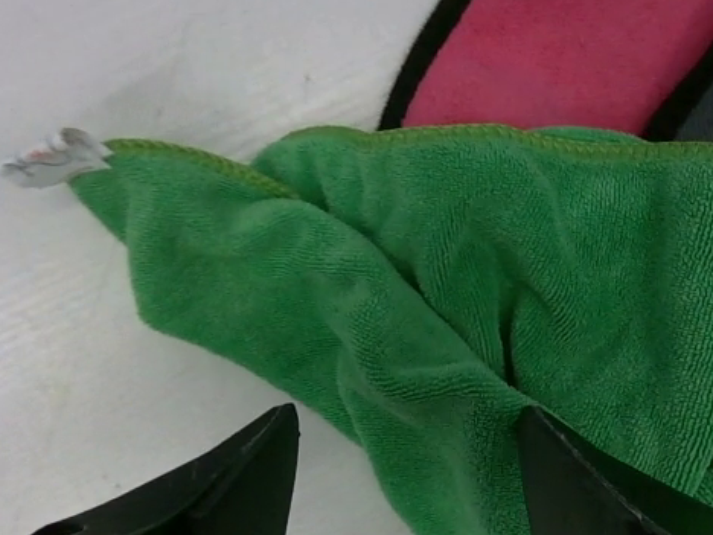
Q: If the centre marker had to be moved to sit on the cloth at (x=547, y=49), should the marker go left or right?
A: right
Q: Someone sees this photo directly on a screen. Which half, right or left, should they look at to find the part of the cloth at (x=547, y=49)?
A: right
